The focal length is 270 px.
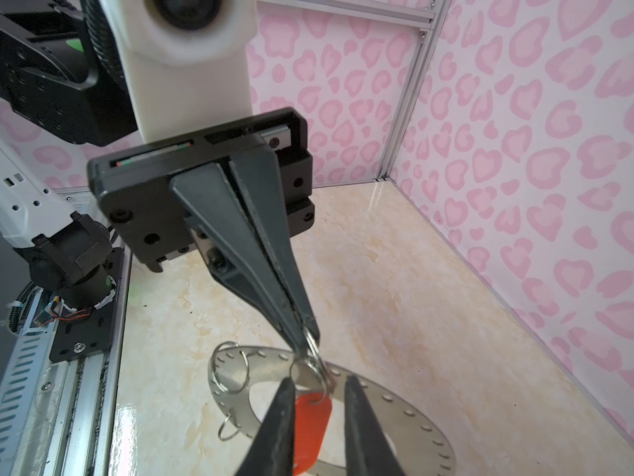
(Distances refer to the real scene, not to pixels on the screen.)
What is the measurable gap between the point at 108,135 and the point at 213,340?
13.22 inches

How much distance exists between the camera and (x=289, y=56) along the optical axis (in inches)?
24.51

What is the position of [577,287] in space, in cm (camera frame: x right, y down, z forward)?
(47.1, 8.4, 47.5)

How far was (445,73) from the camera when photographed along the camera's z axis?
2.196ft

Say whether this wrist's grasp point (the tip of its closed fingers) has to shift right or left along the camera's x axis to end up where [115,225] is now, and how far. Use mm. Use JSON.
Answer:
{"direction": "left", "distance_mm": 82}

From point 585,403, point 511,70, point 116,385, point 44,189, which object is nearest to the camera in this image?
point 44,189

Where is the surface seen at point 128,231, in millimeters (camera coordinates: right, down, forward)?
(-81, -3, 114)

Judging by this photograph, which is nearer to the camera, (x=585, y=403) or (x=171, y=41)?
(x=171, y=41)

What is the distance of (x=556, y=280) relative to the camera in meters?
0.504

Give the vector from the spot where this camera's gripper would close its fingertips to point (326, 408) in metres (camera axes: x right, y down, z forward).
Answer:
(0.004, 0.009, 0.005)

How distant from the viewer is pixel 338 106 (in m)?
0.737

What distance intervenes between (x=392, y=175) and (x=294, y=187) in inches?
31.77

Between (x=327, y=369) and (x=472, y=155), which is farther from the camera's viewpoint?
(x=472, y=155)

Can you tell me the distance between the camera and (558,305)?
1.660ft

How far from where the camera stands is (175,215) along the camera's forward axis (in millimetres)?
123

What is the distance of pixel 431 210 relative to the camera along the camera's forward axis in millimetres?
762

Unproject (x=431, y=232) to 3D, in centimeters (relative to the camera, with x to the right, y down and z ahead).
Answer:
(30.7, -1.4, 71.2)

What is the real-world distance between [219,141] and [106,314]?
0.444 meters

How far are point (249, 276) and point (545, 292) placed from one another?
64.5cm

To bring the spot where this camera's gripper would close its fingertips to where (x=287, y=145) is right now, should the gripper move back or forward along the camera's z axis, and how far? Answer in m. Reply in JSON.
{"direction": "forward", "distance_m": 0.055}

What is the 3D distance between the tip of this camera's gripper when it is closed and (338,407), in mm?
345

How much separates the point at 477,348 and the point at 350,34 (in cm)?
69.6

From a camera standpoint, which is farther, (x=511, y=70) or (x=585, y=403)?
(x=511, y=70)

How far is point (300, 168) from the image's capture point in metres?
0.155

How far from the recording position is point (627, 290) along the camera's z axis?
1.367 ft

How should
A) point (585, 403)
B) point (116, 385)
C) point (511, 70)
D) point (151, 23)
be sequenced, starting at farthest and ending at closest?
point (511, 70)
point (585, 403)
point (116, 385)
point (151, 23)

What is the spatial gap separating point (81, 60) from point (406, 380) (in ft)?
1.661
